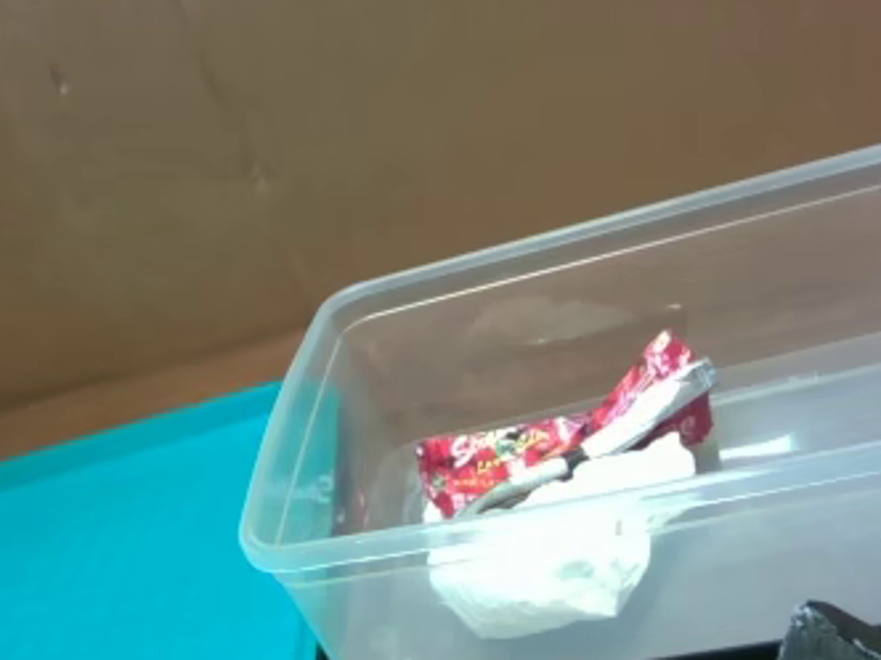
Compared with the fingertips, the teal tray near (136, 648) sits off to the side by 104 mm left.
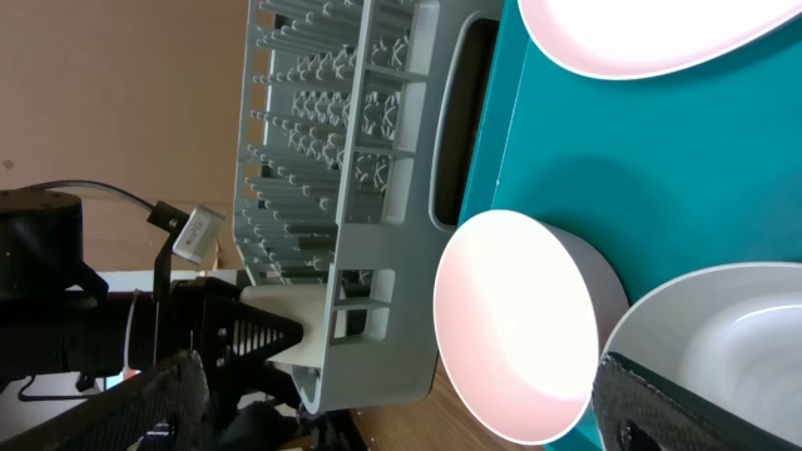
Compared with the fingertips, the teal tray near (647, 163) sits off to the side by 122 mm right.
